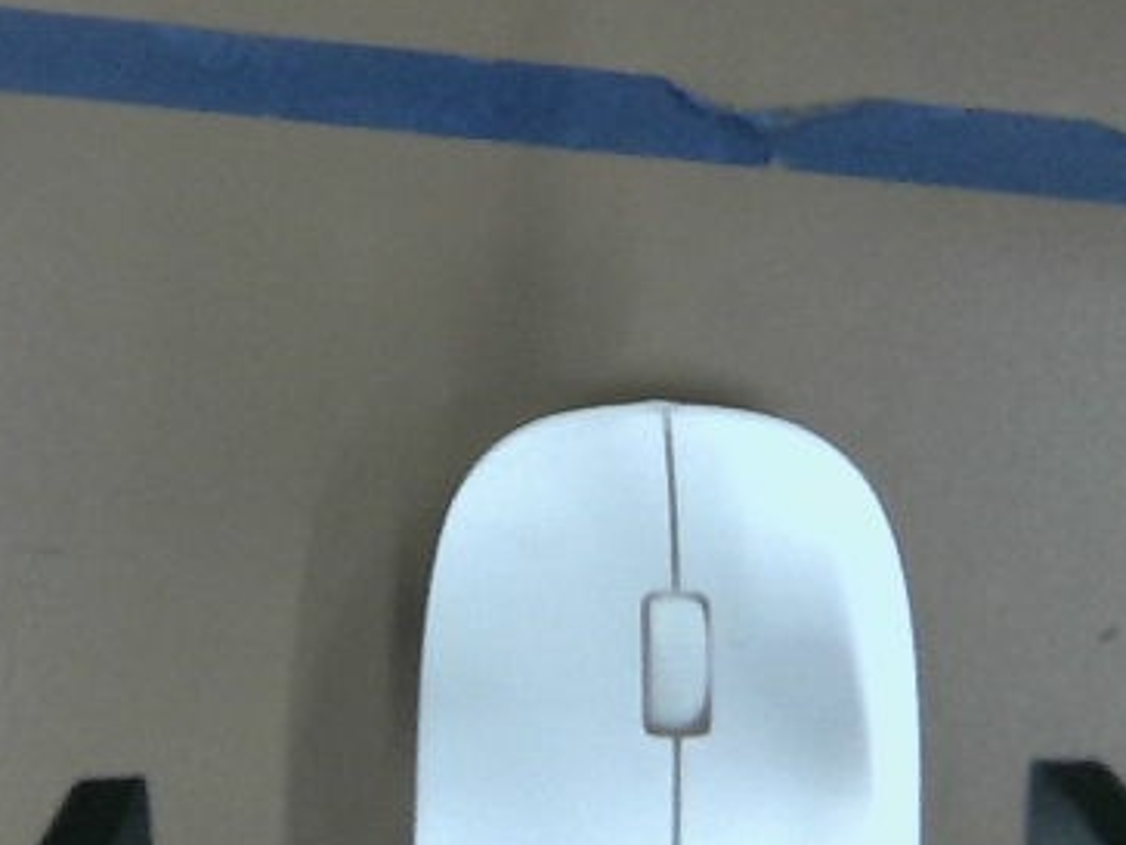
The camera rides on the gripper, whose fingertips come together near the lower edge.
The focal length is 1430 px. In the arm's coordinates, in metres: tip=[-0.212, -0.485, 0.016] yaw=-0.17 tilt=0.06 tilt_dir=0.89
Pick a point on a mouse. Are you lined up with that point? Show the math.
Mouse: at (669, 778)
Going straight down, the gripper lands at: (578, 791)
Offset right in the picture ≈ 0.010 m
Offset up in the picture ≈ 0.001 m
Picture right, in the arm's axes = (cos(yaw), sin(yaw)) = (cos(-0.17), sin(-0.17)) = (0.986, -0.169)
Picture up, in the arm's axes = (-sin(yaw), cos(yaw)) = (0.169, 0.986)
Move = offset right × picture right + offset up × picture up = 0.010 × (0.986, -0.169) + 0.001 × (0.169, 0.986) = (0.010, -0.001) m
New position = tip + move = (-0.212, -0.485) + (0.010, -0.001) = (-0.202, -0.486) m
Length of the move = √(0.010² + (-0.001)²) = 0.010 m
Lined up (within 0.02 m)? 0.010 < 0.02, so yes
